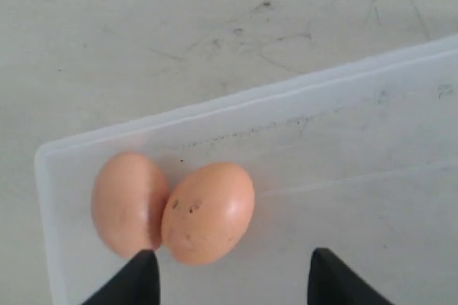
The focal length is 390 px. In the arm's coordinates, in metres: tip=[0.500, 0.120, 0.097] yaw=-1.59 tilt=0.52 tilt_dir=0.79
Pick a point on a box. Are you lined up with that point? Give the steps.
Box: at (365, 154)
Where the gripper would land: (298, 231)
Gap right in the image ≈ 0.033 m
Gap up in the image ≈ 0.042 m
Image right, in the arm's axes = (cos(yaw), sin(yaw)) = (cos(-1.59), sin(-1.59)) = (-0.019, -1.000)
Image up, in the arm's axes = (-sin(yaw), cos(yaw)) = (1.000, -0.019)
Move = gap right · image right + gap up · image up = 0.033 · (-0.019, -1.000) + 0.042 · (1.000, -0.019) = (0.041, -0.034) m
Target = tip + move = (0.500, 0.120) + (0.041, -0.034) = (0.541, 0.086) m
Distance to move = √(0.041² + (-0.034)²) = 0.053 m
Lined up (within 0.02 m)? 0.053 ≥ 0.02, so no
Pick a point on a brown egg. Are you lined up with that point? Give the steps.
Brown egg: at (207, 212)
Where the gripper would land: (298, 231)
Gap right in the image ≈ -0.032 m
Gap up in the image ≈ 0.013 m
Image right, in the arm's axes = (cos(yaw), sin(yaw)) = (cos(-1.59), sin(-1.59)) = (-0.019, -1.000)
Image up, in the arm's axes = (-sin(yaw), cos(yaw)) = (1.000, -0.019)
Move = gap right · image right + gap up · image up = -0.032 · (-0.019, -1.000) + 0.013 · (1.000, -0.019) = (0.014, 0.032) m
Target = tip + move = (0.500, 0.120) + (0.014, 0.032) = (0.514, 0.152) m
Distance to move = √(0.014² + 0.032²) = 0.035 m
Lined up (within 0.02 m)? 0.035 ≥ 0.02, so no
